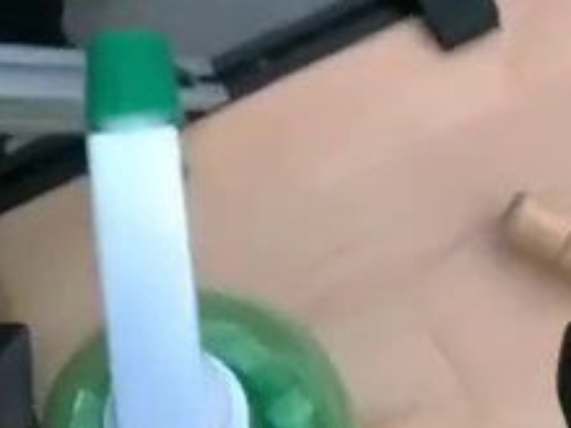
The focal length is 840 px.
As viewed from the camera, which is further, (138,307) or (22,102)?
(22,102)

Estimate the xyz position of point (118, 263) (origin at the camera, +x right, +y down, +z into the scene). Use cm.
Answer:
(-2.6, 0.8, 12.7)

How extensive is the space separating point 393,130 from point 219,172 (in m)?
0.07

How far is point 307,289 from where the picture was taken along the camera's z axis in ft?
0.95

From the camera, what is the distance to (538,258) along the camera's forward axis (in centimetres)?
29.5

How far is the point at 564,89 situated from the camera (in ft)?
1.04

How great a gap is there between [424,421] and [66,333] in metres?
0.12

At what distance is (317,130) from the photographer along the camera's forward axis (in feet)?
1.02

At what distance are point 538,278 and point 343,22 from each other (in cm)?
12.0

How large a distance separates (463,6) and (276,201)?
103mm

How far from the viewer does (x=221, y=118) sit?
0.31m

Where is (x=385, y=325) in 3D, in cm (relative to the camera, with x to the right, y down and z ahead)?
(3.3, 3.7, 28.7)

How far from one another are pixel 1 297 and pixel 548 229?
0.19m

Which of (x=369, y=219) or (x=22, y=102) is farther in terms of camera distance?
(x=369, y=219)

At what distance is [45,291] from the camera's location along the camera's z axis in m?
0.29

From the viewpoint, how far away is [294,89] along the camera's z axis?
31.9 cm

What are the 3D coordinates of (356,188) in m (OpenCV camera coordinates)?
(0.025, -0.009, 0.304)

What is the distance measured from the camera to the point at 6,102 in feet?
0.80

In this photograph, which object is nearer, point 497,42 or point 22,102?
point 22,102

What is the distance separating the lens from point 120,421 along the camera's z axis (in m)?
0.13

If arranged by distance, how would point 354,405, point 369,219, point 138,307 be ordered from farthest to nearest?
point 369,219 → point 354,405 → point 138,307

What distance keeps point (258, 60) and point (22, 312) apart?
129 millimetres

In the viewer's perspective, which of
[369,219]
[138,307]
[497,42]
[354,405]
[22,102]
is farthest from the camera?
[497,42]
